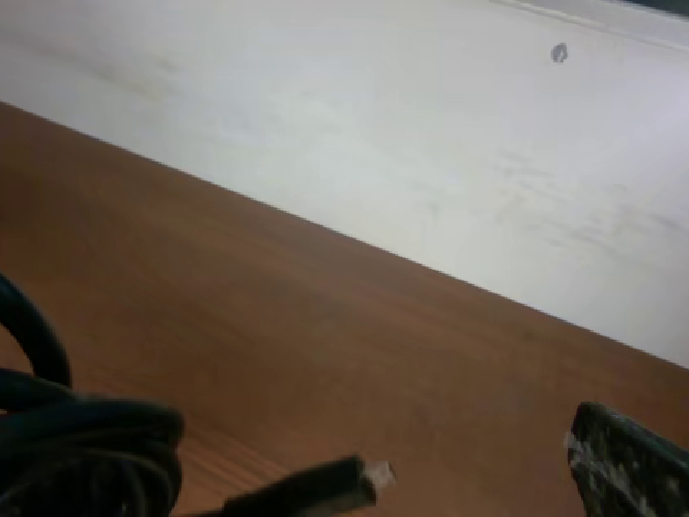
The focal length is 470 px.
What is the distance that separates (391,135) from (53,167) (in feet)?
1.756

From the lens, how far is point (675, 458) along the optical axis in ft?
0.221

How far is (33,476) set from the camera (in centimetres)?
6.9

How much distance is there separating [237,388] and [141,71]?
53.8 centimetres

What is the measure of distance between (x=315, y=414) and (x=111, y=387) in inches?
7.92

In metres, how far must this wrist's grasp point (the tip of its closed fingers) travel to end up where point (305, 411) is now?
0.401

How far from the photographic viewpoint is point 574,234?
1.994 ft

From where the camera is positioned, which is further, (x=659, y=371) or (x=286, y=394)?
(x=659, y=371)

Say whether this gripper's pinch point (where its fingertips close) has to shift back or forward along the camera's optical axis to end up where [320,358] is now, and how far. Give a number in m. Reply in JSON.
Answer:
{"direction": "forward", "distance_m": 0.440}

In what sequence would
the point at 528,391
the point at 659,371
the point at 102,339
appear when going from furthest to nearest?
the point at 659,371 > the point at 528,391 > the point at 102,339

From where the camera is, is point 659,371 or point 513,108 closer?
point 513,108

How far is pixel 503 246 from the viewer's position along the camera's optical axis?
2.142ft

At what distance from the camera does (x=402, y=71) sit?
1.921 feet

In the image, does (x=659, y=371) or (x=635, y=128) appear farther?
(x=659, y=371)

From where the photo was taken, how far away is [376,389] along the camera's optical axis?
20.25 inches

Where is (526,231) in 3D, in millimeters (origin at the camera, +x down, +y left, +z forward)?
(-36, -248, 632)

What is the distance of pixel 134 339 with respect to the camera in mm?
503

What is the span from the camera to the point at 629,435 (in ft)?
0.247

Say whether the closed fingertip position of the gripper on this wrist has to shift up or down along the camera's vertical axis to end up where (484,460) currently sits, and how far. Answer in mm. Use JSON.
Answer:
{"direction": "down", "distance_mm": 170}

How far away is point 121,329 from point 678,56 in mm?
659

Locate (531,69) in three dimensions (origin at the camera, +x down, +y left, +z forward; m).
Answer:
(-0.218, -0.216, 0.532)

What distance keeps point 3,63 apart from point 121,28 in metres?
0.298

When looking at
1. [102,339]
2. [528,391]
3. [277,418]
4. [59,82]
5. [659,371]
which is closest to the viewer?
[277,418]

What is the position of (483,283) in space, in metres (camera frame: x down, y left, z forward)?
(0.038, -0.208, 0.696)

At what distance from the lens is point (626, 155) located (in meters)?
0.540

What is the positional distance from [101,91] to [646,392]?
3.070 feet

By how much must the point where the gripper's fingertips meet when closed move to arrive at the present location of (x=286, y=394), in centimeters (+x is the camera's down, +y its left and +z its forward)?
(10.7, 6.1, 39.2)
